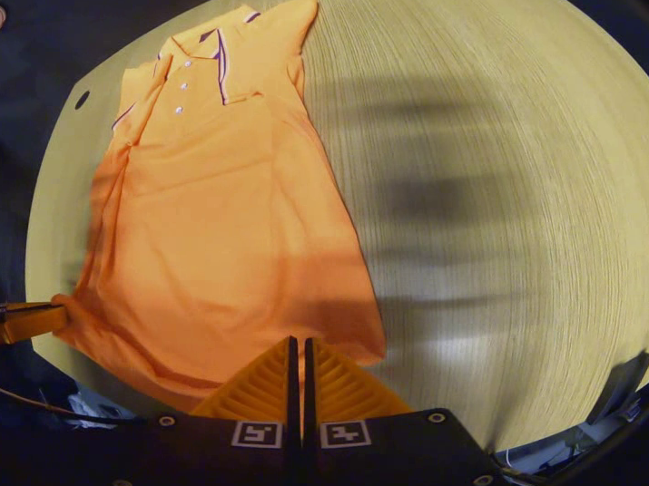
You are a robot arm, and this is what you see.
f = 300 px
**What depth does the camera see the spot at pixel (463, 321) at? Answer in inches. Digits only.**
6.5

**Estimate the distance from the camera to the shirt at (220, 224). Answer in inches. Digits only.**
8.3

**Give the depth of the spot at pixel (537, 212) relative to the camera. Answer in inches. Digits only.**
6.3

